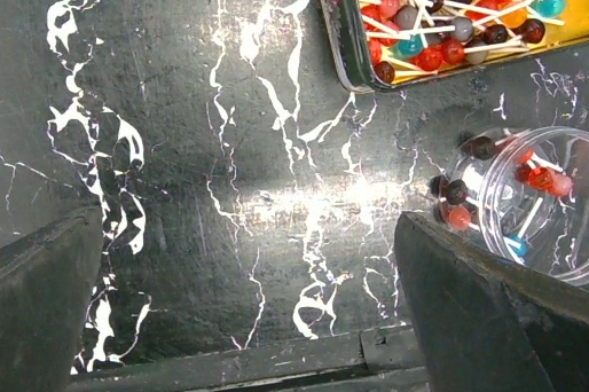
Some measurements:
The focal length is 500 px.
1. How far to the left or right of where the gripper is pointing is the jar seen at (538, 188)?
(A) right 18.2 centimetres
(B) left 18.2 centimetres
(A) right 18.2 centimetres
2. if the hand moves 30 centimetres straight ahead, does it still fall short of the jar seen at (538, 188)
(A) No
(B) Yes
(A) No
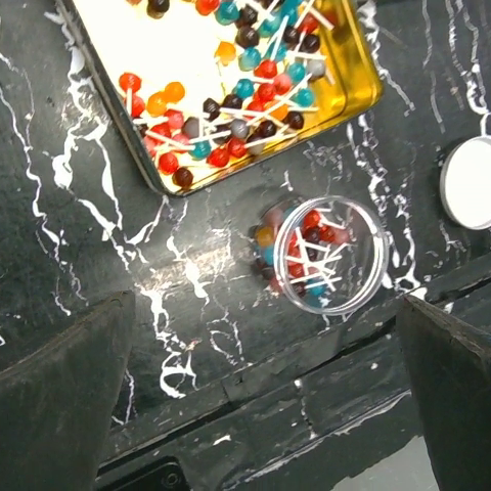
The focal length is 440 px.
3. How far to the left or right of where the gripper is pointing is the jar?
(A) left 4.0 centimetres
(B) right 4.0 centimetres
(B) right 4.0 centimetres
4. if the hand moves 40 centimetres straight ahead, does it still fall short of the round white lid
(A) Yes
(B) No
(B) No
